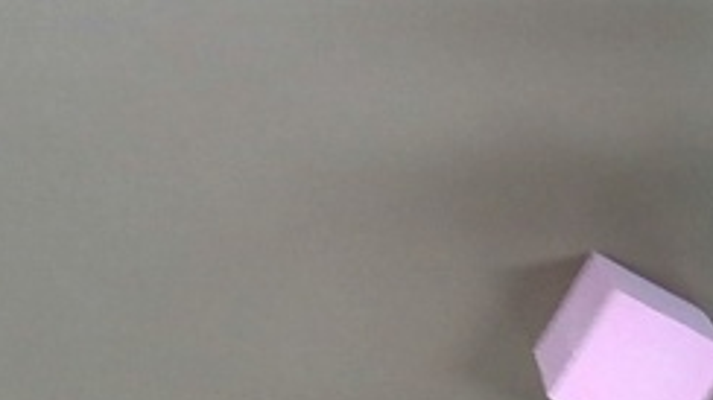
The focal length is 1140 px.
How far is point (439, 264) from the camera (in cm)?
56.9
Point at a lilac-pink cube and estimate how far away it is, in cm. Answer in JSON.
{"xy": [629, 351], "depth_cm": 51.2}
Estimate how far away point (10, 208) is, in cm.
56.3
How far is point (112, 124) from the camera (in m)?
0.558
